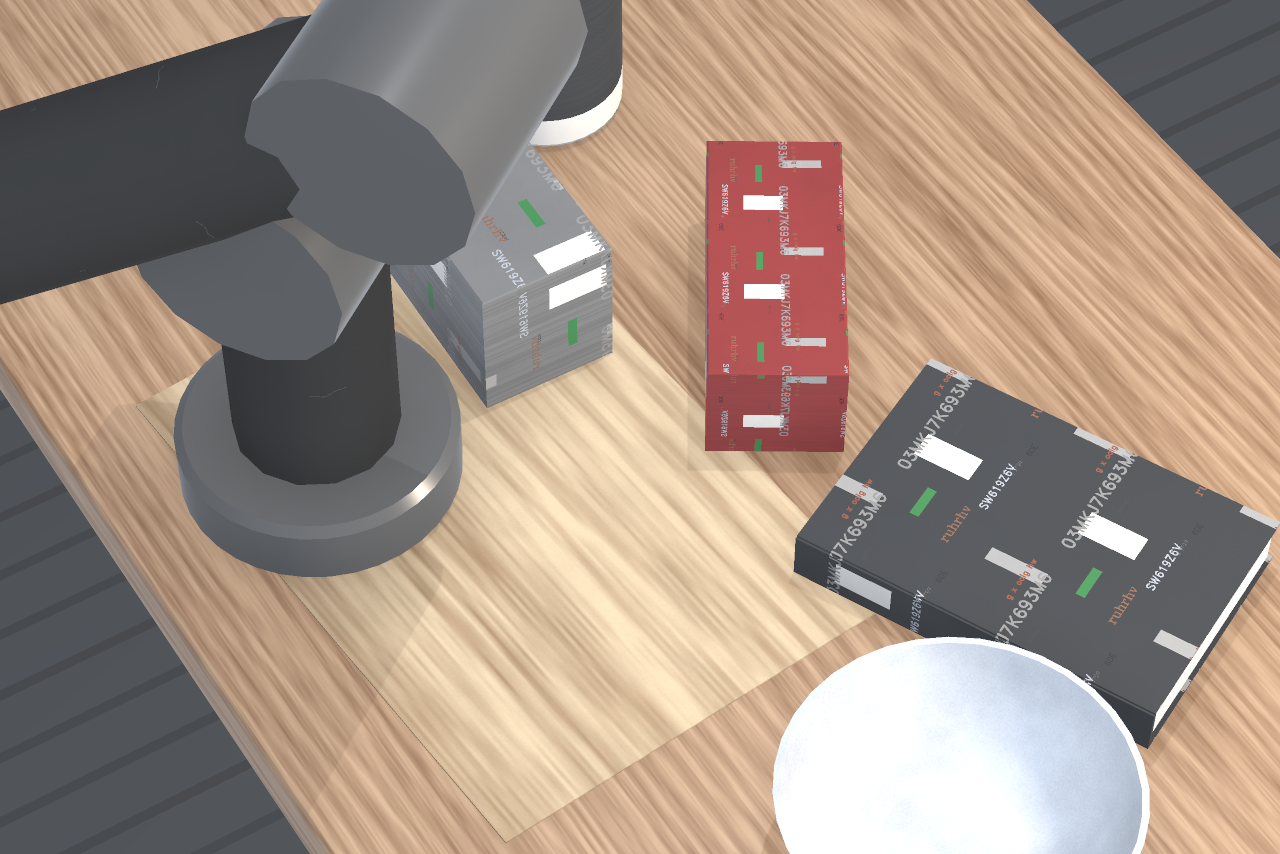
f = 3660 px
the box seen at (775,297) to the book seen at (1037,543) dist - 0.16 m
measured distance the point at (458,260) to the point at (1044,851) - 0.36 m
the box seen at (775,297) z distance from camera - 1.61 m
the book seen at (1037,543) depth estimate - 1.56 m
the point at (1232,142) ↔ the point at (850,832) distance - 1.42 m
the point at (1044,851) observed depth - 1.49 m
